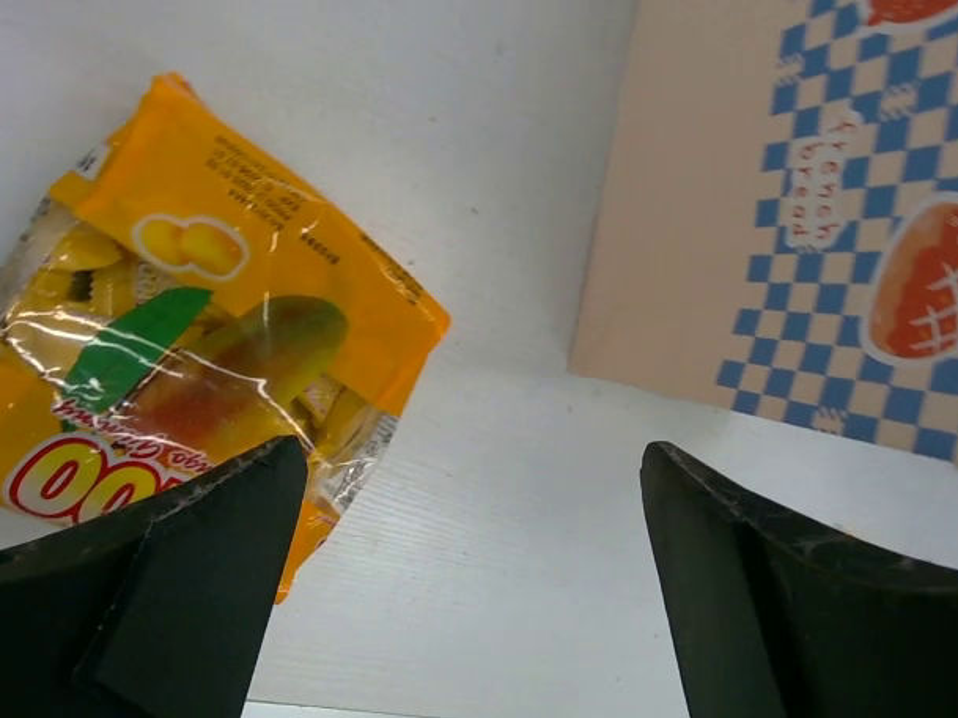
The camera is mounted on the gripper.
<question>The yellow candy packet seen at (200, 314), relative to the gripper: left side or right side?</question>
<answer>Left</answer>
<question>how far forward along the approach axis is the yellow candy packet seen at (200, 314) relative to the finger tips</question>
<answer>2.8 in</answer>
